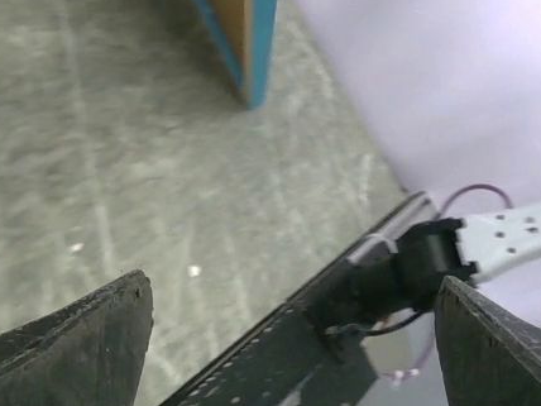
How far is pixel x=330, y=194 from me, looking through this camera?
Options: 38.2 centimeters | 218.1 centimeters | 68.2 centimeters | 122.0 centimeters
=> 68.2 centimeters
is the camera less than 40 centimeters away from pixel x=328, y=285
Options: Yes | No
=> No
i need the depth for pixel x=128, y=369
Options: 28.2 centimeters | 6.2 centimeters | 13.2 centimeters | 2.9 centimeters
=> 13.2 centimeters
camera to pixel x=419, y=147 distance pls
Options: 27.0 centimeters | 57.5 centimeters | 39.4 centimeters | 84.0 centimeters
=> 84.0 centimeters
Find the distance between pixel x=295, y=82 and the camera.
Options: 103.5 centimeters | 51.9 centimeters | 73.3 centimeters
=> 73.3 centimeters
